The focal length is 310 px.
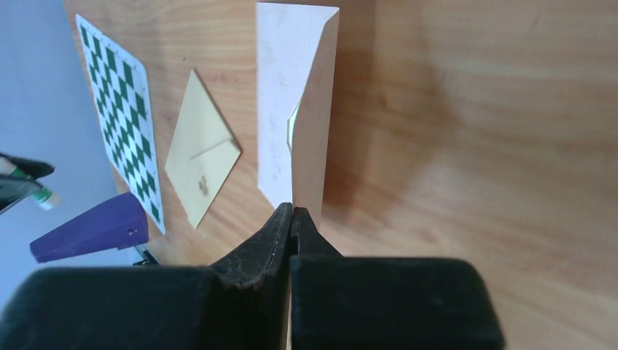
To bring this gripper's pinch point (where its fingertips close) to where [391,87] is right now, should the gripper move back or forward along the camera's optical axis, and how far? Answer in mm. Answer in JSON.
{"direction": "forward", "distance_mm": 26}

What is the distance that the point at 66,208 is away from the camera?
820mm

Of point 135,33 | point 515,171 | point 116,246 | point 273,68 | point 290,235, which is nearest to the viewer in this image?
point 290,235

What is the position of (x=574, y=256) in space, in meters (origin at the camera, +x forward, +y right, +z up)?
(0.137, 0.119, -0.037)

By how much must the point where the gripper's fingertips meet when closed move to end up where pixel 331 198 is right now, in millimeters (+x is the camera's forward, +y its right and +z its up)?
(88, 25, -1)

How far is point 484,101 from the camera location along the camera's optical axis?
144 millimetres

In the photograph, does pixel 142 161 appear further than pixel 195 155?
Yes

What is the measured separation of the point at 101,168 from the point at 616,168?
1.00m

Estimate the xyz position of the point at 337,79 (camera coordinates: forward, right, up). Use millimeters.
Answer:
(200, 20, 60)

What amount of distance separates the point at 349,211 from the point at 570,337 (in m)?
0.13

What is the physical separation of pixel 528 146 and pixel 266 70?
18.0cm

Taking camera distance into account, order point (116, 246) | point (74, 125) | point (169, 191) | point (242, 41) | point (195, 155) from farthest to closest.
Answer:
point (74, 125), point (116, 246), point (169, 191), point (195, 155), point (242, 41)

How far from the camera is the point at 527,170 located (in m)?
0.14

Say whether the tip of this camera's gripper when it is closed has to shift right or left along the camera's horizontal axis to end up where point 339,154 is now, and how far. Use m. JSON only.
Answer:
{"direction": "right", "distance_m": 0.030}

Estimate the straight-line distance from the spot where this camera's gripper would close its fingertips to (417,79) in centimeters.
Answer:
9.4

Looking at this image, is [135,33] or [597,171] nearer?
[597,171]

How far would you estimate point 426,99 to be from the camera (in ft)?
0.54

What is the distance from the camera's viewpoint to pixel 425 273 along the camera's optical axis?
33 millimetres

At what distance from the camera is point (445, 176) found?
0.17 m

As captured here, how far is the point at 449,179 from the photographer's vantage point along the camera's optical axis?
16.7 centimetres

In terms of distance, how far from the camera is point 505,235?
0.508 ft

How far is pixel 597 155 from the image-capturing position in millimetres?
122

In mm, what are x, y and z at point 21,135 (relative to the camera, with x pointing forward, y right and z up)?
(713, -655, 86)

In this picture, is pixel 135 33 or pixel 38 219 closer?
pixel 135 33

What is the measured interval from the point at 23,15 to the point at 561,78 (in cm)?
93.3

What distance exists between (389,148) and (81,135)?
875mm

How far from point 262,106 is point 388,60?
120 millimetres
